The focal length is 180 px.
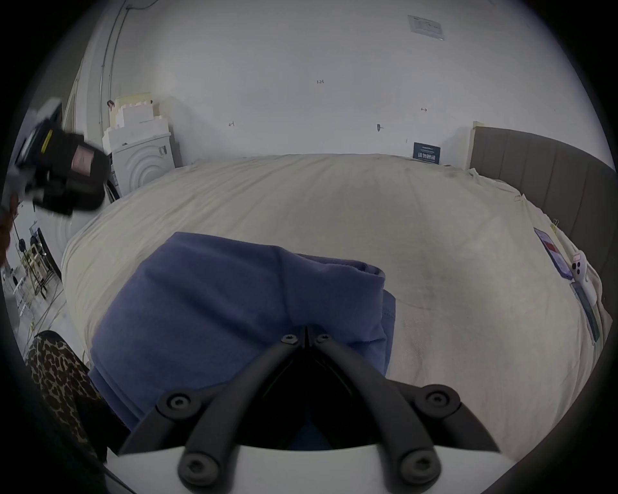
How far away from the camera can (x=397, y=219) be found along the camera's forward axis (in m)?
0.258

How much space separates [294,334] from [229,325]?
6.2 centimetres

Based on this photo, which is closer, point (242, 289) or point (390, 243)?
point (242, 289)

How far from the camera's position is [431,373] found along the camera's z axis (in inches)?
3.51

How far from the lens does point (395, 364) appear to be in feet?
0.339

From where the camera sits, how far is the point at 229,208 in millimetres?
315

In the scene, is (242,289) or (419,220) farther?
(419,220)

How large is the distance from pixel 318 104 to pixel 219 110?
724 millimetres

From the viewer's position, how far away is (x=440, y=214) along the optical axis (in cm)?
26.9

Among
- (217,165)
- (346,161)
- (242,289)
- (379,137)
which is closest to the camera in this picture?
(242,289)

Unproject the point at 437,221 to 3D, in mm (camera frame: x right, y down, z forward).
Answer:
(210, -43, 251)

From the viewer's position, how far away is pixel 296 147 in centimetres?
104.4

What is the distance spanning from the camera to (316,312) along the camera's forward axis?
118 mm

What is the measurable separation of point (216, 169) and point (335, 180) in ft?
1.928

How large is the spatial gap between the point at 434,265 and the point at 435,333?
87 mm

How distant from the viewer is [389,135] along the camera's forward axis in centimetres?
86.6

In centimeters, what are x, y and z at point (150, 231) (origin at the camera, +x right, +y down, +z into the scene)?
(-31.0, -3.2, 26.9)

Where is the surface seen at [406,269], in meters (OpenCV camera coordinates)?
(0.102, 0.023, 0.173)

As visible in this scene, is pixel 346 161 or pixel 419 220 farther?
pixel 346 161

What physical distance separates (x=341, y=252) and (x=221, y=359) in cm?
15.6

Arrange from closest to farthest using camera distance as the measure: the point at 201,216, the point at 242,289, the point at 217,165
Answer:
1. the point at 242,289
2. the point at 201,216
3. the point at 217,165

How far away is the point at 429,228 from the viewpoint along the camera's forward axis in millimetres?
236

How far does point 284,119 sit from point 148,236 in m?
1.054
